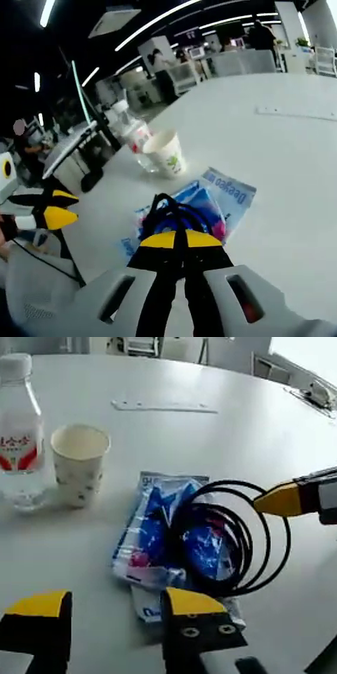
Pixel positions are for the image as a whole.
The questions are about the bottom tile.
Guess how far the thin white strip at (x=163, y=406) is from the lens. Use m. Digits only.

0.587

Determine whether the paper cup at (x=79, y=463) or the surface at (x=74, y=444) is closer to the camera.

paper cup at (x=79, y=463)

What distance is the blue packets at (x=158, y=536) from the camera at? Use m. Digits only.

0.261

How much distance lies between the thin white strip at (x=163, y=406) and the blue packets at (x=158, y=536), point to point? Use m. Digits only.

0.427

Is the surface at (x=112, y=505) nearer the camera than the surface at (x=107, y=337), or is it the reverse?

surface at (x=112, y=505)

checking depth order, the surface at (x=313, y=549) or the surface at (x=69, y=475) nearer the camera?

surface at (x=69, y=475)

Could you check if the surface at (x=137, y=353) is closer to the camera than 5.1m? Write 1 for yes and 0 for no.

1

